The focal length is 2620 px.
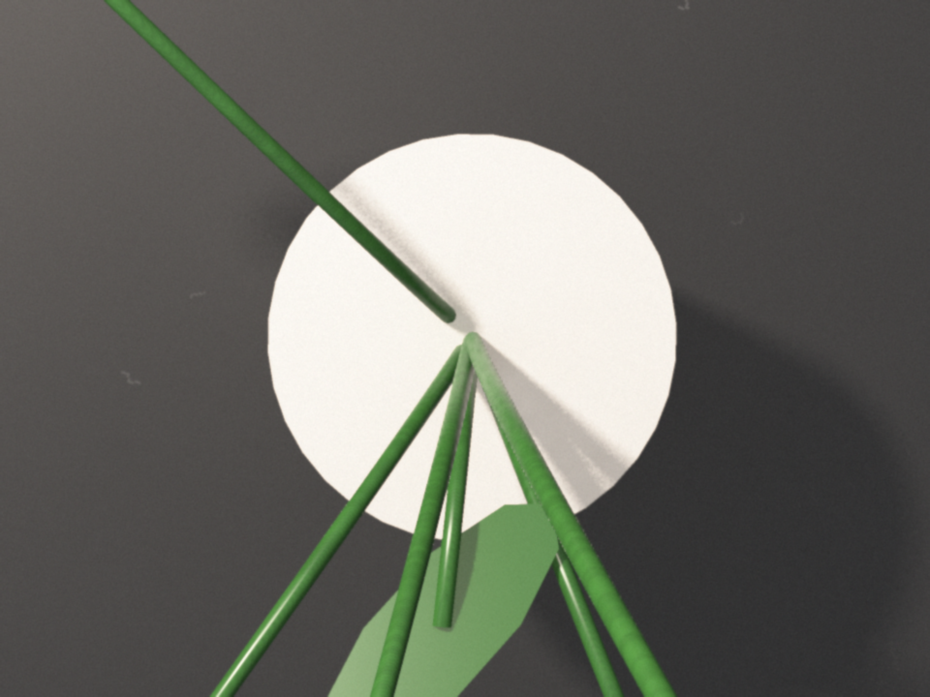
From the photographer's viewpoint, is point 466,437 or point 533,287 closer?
point 466,437

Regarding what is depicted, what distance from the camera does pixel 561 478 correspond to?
0.599 metres

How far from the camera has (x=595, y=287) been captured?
598 millimetres

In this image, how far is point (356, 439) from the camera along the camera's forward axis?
59.9 cm

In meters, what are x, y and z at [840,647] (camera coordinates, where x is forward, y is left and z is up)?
(0.684, -0.098, -0.078)

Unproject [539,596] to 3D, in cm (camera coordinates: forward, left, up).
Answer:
(68.4, -1.9, -6.5)

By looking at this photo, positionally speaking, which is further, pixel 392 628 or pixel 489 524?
pixel 489 524

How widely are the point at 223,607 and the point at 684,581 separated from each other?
0.121 meters

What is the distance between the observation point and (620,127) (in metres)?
0.681

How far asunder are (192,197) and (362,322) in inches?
4.00

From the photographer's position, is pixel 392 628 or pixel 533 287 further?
pixel 533 287

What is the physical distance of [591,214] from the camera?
59.7 cm

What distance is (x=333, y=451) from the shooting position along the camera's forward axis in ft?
1.965

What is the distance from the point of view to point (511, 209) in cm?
59.7

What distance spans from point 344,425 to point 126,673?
0.411 feet

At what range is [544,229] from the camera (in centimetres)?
59.7

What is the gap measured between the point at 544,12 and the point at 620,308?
0.114m

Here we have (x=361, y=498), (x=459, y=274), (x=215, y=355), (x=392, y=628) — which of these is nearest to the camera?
(x=392, y=628)

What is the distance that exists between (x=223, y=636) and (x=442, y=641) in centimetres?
15.7

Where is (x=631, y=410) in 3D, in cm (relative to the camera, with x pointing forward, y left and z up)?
(59.9, -3.8, -1.4)

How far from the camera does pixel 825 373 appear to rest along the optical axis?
0.682 meters

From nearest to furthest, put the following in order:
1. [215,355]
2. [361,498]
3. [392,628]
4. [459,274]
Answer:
[392,628]
[361,498]
[459,274]
[215,355]

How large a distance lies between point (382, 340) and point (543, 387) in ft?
0.127
